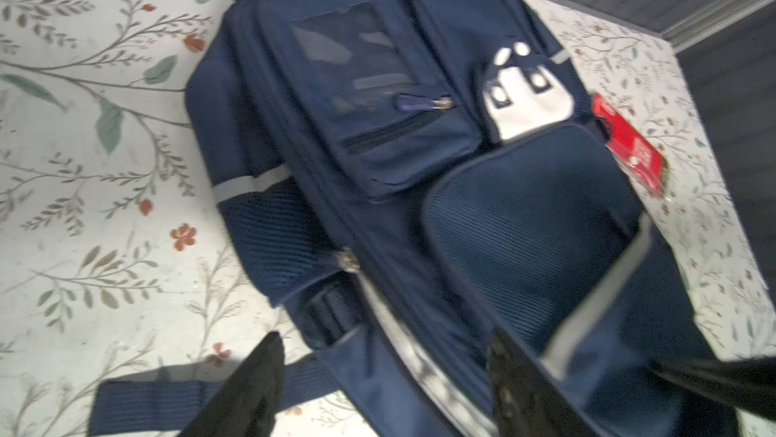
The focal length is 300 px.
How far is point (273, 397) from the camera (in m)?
0.086
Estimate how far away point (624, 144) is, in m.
0.437
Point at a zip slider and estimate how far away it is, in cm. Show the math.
Pixel: (408, 102)
Opposite edges: (394, 102), (454, 105)
Size in the image = sqrt((454 - 394)^2 + (105 - 102)^2) = 60 px
True size ≈ 4.9 cm
Distance from the camera = focal length * true size / size in the image = 300 * 4.9 / 60 = 24.5 cm
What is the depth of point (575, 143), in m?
0.271
